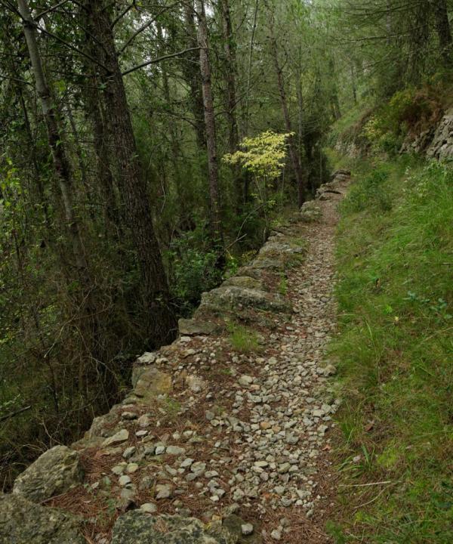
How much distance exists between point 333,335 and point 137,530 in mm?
2989

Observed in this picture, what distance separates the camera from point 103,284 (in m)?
4.92

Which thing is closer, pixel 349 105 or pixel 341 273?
pixel 341 273

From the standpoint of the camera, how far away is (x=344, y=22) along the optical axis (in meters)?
9.57

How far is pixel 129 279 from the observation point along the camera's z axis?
669 centimetres

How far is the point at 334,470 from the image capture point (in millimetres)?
2648

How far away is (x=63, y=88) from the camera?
4.48 metres

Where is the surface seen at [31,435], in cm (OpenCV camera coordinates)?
(-240, 201, 440)

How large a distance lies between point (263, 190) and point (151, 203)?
19.1 ft

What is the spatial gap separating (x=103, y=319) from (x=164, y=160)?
568 cm

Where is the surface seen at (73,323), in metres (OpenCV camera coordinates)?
(-1.88, 0.63, 4.38)

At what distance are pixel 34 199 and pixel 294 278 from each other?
4447mm

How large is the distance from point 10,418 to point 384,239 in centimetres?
582

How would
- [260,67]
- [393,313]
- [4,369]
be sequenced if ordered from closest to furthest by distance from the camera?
[393,313] < [4,369] < [260,67]

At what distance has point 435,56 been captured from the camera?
902 centimetres

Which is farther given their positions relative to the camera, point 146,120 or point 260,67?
point 260,67

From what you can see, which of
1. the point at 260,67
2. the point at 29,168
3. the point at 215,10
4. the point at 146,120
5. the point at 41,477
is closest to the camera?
the point at 41,477

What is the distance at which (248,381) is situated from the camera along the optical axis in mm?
3824

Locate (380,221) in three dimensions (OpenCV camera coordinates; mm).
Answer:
(2925, -970, 6801)

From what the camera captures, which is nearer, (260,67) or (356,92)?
(260,67)

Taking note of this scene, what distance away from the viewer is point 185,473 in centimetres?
272

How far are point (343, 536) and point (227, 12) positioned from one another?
11946 millimetres

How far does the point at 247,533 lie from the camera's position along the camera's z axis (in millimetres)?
2254
